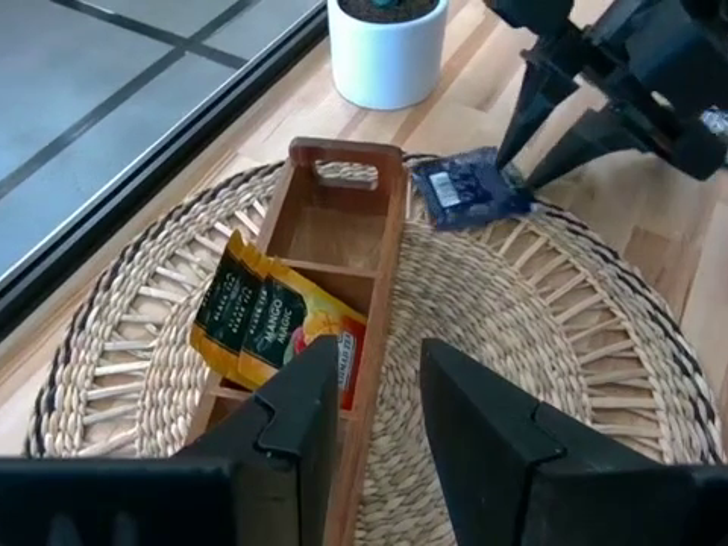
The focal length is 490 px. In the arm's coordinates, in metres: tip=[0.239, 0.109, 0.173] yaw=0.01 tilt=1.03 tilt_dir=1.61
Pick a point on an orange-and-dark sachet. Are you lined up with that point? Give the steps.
Orange-and-dark sachet: at (252, 310)
Spot straight below the gripper: (383, 527)
Offset right in the image ~ -0.058 m
Offset up in the image ~ 0.081 m
Image right, in the arm's axes = (cos(yaw), sin(yaw)) = (cos(0.01), sin(0.01)) = (1.000, 0.010)
Image up, in the arm's axes = (-sin(yaw), cos(yaw)) = (-0.010, 1.000)
Move = offset right * image right + offset up * image up = -0.058 * (1.000, 0.010) + 0.081 * (-0.010, 1.000) = (-0.059, 0.080) m
Goal = tip + move = (0.239, 0.109) + (-0.059, 0.080) = (0.180, 0.189) m
Distance to move = sqrt((-0.059)**2 + 0.080**2) = 0.099 m
Lined up (within 0.02 m)? 0.099 >= 0.02, so no
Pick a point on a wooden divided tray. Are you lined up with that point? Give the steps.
Wooden divided tray: at (340, 228)
Spot straight below the gripper: (383, 527)
Offset right in the image ~ -0.020 m
Offset up in the image ~ 0.176 m
Image right, in the arm's axes = (cos(yaw), sin(yaw)) = (cos(0.01), sin(0.01)) = (1.000, 0.010)
Image up, in the arm's axes = (-sin(yaw), cos(yaw)) = (-0.010, 1.000)
Move = offset right * image right + offset up * image up = -0.020 * (1.000, 0.010) + 0.176 * (-0.010, 1.000) = (-0.022, 0.176) m
Goal = tip + move = (0.239, 0.109) + (-0.022, 0.176) = (0.217, 0.285) m
Distance to move = sqrt((-0.022)**2 + 0.176**2) = 0.177 m
Lined up (within 0.02 m)? 0.177 >= 0.02, so no
